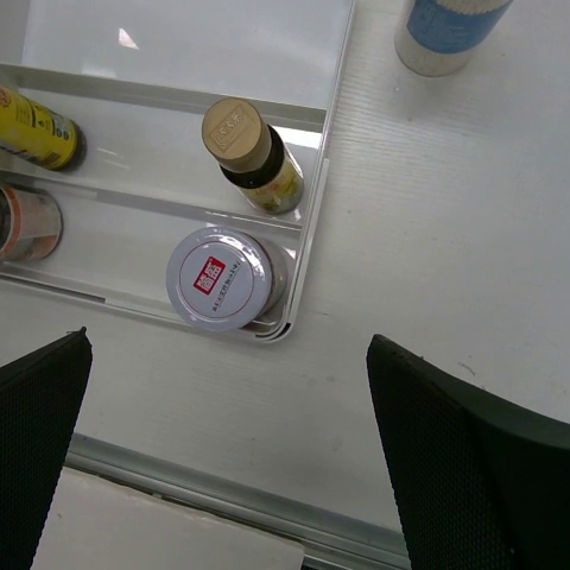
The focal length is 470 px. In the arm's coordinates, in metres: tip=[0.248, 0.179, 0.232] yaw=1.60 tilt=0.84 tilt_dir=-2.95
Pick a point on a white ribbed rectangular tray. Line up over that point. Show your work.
White ribbed rectangular tray: pixel (134, 70)
Going straight down, the gripper lands at: (284, 301)
Gap right in the image ≈ -0.125 m
Gap up in the image ≈ 0.178 m
Image right, in the arm's axes = (cos(yaw), sin(yaw)) = (cos(1.60), sin(1.60)) = (-0.029, 1.000)
Image up, in the arm's axes = (-sin(yaw), cos(yaw)) = (-1.000, -0.029)
Move = gap right × image right + gap up × image up = -0.125 × (-0.029, 1.000) + 0.178 × (-1.000, -0.029) = (-0.174, -0.130) m
Goal = tip + move = (0.248, 0.179) + (-0.174, -0.130) = (0.074, 0.049) m
Length of the move = √((-0.174)² + (-0.130)²) = 0.217 m
Lined up before the move (within 0.02 m)? 0.217 ≥ 0.02, so no
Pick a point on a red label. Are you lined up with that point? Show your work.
Red label: pixel (214, 267)
Going straight down, the gripper lands at: (284, 301)
Gap right in the image ≈ -0.034 m
Gap up in the image ≈ 0.023 m
Image right, in the arm's axes = (cos(yaw), sin(yaw)) = (cos(1.60), sin(1.60)) = (-0.029, 1.000)
Image up, in the arm's axes = (-sin(yaw), cos(yaw)) = (-1.000, -0.029)
Move = gap right × image right + gap up × image up = -0.034 × (-0.029, 1.000) + 0.023 × (-1.000, -0.029) = (-0.022, -0.035) m
Goal = tip + move = (0.248, 0.179) + (-0.022, -0.035) = (0.226, 0.144) m
Length of the move = √((-0.022)² + (-0.035)²) = 0.041 m
Lined up (within 0.02 m)? 0.041 ≥ 0.02, so no
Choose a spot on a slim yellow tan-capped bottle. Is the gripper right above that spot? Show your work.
Slim yellow tan-capped bottle: pixel (255, 160)
Going straight down, the gripper lands at: (284, 301)
Gap right in the image ≈ -0.004 m
Gap up in the image ≈ 0.074 m
Image right, in the arm's axes = (cos(yaw), sin(yaw)) = (cos(1.60), sin(1.60)) = (-0.029, 1.000)
Image up, in the arm's axes = (-sin(yaw), cos(yaw)) = (-1.000, -0.029)
Move = gap right × image right + gap up × image up = -0.004 × (-0.029, 1.000) + 0.074 × (-1.000, -0.029) = (-0.074, -0.006) m
Goal = tip + move = (0.248, 0.179) + (-0.074, -0.006) = (0.174, 0.173) m
Length of the move = √((-0.074)² + (-0.006)²) = 0.074 m
Lined up (within 0.02 m)? 0.074 ≥ 0.02, so no
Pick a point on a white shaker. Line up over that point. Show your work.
White shaker: pixel (441, 32)
Going straight down, the gripper lands at: (284, 301)
Gap right in the image ≈ 0.093 m
Gap up in the image ≈ 0.163 m
Image right, in the arm's axes = (cos(yaw), sin(yaw)) = (cos(1.60), sin(1.60)) = (-0.029, 1.000)
Image up, in the arm's axes = (-sin(yaw), cos(yaw)) = (-1.000, -0.029)
Move = gap right × image right + gap up × image up = 0.093 × (-0.029, 1.000) + 0.163 × (-1.000, -0.029) = (-0.166, 0.088) m
Goal = tip + move = (0.248, 0.179) + (-0.166, 0.088) = (0.082, 0.267) m
Length of the move = √((-0.166)² + 0.088²) = 0.188 m
Lined up before the move (within 0.02 m)? 0.188 ≥ 0.02, so no
